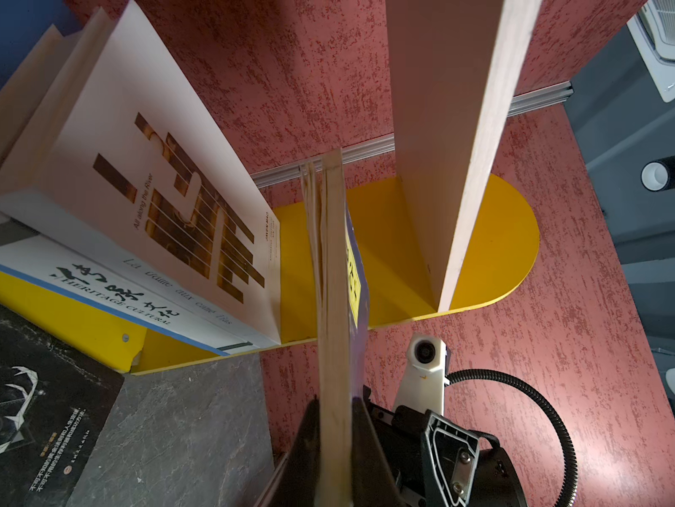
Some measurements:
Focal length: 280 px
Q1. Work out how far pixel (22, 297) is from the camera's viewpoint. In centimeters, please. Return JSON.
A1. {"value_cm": 27}

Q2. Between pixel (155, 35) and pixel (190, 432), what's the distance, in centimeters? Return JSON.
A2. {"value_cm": 50}

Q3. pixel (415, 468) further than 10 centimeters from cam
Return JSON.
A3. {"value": true}

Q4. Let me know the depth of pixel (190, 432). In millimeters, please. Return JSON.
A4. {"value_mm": 457}

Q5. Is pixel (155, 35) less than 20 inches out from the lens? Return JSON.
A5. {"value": true}

